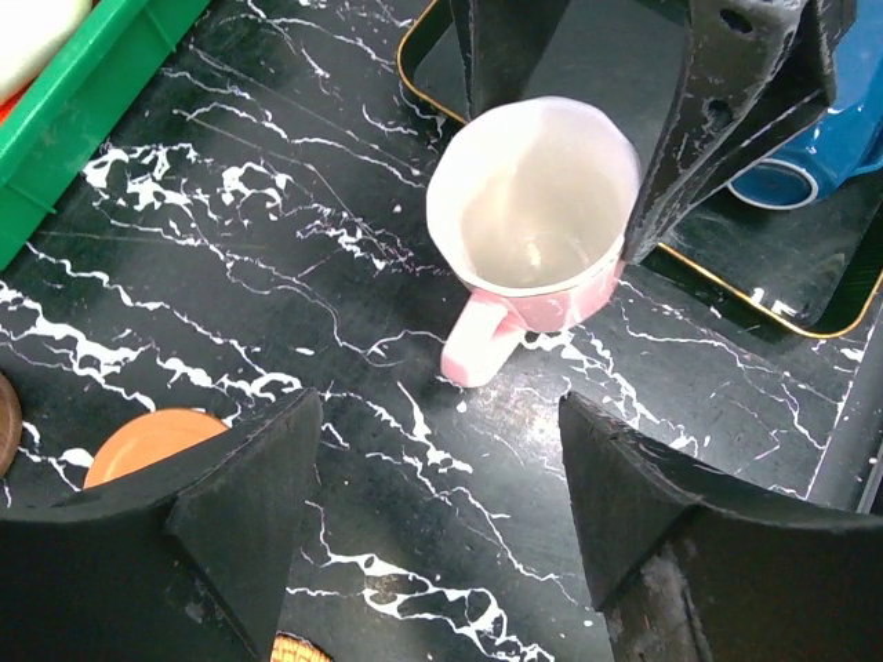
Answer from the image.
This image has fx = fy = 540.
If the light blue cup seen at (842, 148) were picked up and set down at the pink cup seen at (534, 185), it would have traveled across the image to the left.
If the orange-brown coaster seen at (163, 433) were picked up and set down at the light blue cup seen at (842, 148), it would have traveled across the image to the right.
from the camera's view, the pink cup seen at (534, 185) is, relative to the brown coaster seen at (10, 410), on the right.
